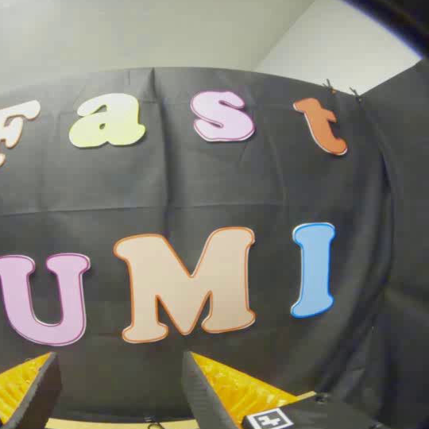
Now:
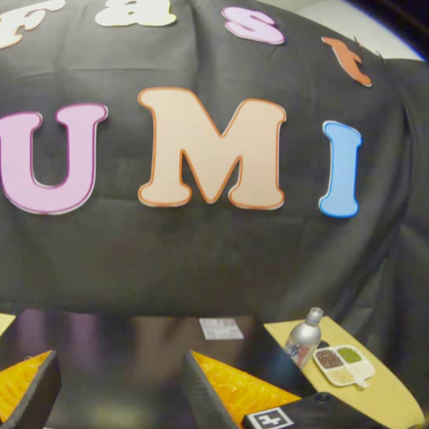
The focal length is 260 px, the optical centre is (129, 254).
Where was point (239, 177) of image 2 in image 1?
[210, 309]
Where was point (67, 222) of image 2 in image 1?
[68, 351]
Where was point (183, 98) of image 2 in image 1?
[154, 243]
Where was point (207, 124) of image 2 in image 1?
[178, 267]
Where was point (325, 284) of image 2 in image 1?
[307, 368]
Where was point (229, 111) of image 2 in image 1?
[197, 248]
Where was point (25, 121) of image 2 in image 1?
[19, 265]
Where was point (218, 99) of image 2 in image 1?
[188, 233]
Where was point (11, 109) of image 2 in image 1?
[6, 249]
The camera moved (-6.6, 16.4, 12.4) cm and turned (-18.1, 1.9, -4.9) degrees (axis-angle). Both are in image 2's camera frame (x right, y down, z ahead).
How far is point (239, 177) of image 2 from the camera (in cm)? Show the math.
Same point in image 1: (210, 309)
Lens distortion: too large to triangulate
Estimated depth: about 52.1 cm
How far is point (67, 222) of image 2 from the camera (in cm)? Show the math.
Same point in image 1: (68, 351)
Lens distortion: too large to triangulate
Estimated depth: about 59.2 cm
